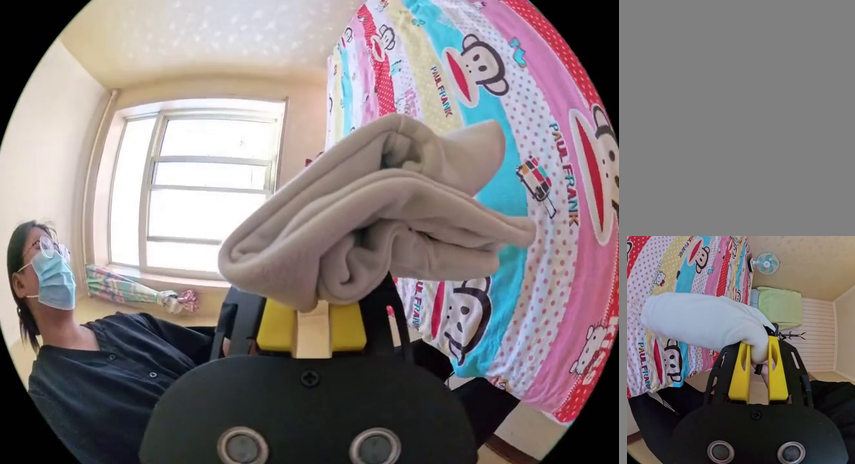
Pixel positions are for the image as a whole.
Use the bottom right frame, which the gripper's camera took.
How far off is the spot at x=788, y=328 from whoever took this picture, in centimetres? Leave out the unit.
231.7
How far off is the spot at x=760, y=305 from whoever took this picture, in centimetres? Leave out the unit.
214.5
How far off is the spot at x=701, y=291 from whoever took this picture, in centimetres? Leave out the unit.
50.2
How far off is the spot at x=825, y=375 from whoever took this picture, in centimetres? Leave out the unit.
199.4
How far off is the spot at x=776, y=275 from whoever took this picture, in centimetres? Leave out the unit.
149.5
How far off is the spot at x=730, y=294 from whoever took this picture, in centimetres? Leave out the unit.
82.7
